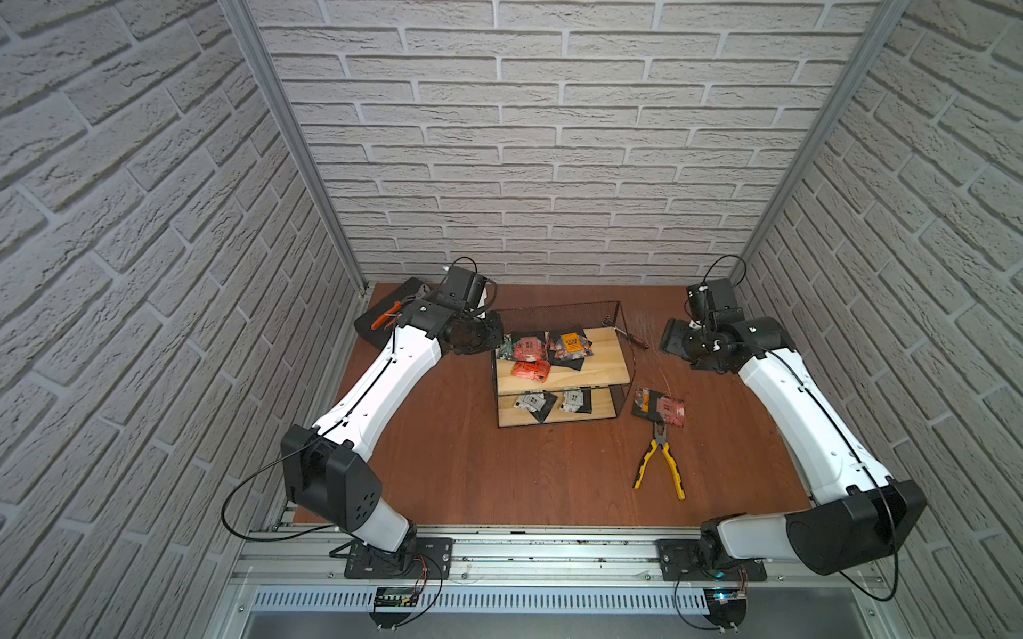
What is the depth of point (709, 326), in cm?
59.9
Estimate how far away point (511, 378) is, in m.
0.83
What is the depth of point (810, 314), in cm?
91.3
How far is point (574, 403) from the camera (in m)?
0.96
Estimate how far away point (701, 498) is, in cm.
83.6
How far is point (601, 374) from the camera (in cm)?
83.5
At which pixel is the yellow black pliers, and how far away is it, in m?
(659, 428), 0.923 m
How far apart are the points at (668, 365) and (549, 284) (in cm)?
44.9
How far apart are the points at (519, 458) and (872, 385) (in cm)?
72.7
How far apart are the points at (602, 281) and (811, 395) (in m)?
0.83
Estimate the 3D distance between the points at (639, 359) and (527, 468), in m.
0.42
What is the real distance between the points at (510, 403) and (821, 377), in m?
0.72
